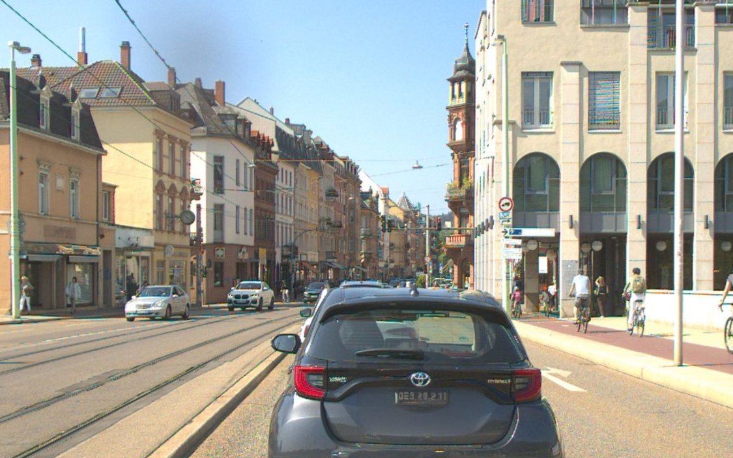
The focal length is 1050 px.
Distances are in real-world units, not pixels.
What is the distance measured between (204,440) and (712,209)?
126ft

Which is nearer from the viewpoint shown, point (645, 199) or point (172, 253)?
point (645, 199)

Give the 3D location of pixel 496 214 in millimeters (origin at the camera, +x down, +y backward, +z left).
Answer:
(-598, -45073, -5548)

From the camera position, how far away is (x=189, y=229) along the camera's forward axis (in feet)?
244

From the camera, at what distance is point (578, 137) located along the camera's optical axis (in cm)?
4501

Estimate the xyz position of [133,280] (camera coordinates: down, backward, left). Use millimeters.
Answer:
(3124, -66666, 14734)

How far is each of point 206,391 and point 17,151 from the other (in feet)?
122

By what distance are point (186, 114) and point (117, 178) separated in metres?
8.99

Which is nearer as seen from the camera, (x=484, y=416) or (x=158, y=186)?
(x=484, y=416)

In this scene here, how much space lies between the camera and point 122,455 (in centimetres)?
864

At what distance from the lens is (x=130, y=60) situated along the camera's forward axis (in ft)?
237

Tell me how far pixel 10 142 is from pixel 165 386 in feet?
116

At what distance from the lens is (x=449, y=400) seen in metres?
5.96

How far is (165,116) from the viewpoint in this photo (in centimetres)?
6925

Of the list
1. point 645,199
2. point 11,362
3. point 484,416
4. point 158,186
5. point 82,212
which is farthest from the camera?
point 158,186

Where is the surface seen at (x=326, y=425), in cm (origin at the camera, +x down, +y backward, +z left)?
(105, -586, 22)

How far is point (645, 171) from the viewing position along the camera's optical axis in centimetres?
4480

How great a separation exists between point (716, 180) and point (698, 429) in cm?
3591

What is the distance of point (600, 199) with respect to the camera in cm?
4516

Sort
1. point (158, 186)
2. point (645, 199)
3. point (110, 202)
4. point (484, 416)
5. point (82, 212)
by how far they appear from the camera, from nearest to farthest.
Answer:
point (484, 416), point (645, 199), point (82, 212), point (110, 202), point (158, 186)

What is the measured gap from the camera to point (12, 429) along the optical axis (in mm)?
10551

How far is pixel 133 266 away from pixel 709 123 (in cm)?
3725

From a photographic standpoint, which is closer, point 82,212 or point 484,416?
point 484,416
